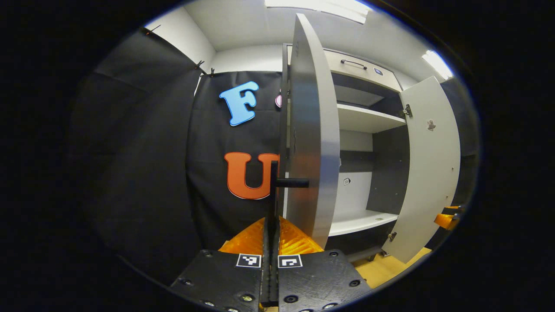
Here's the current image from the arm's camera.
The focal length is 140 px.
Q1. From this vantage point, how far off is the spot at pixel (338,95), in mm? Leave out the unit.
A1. 545

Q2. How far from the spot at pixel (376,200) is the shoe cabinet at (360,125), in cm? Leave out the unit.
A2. 44.6

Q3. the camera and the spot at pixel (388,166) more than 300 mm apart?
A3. yes

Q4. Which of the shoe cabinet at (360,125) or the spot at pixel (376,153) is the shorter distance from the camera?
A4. shoe cabinet at (360,125)

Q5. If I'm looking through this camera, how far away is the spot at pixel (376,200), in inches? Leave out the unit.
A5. 22.1

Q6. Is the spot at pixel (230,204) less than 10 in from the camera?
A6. no

